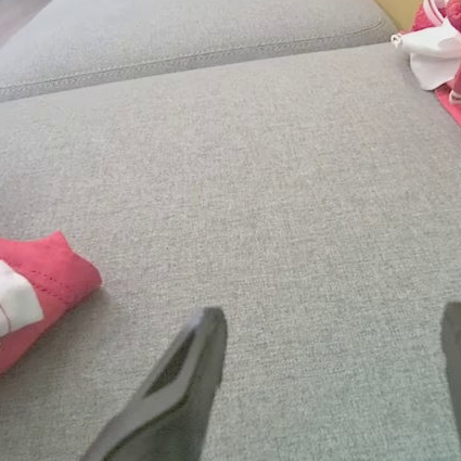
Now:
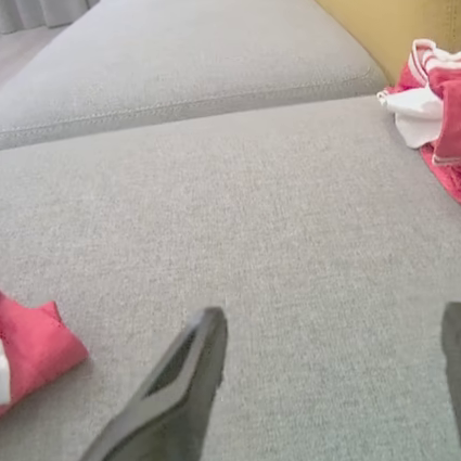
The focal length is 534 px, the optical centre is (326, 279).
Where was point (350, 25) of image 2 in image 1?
out of view
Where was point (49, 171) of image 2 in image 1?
[57, 117]
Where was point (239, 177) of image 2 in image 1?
[250, 119]
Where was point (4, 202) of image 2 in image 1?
[13, 146]
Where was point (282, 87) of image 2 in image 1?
[291, 39]
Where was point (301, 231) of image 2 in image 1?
[314, 170]
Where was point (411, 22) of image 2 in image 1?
out of view
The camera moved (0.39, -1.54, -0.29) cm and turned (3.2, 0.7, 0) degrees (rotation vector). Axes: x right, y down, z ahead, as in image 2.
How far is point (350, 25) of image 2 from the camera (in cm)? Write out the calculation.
In image 1: out of view, so can't triangulate
Depth ≈ 97.2 cm
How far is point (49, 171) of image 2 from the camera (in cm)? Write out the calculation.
In image 1: (57, 117)
Lens distortion: small
With the camera's turn undone = (57, 117) rotated by (-3.2, -0.7, 0) degrees = (53, 148)
Shift in y = 148 − 171 = -23 px
Pixels from centre = 148 − 279 = -131 px
Depth = (focal length × move down − pixels from centre × move ahead) / shift = (534 × (-1.54) − (-131) × (-0.29)) / (-23) = (-822.36 − 37.99) / (-23) = -860.35 / (-23) = 37.4 cm
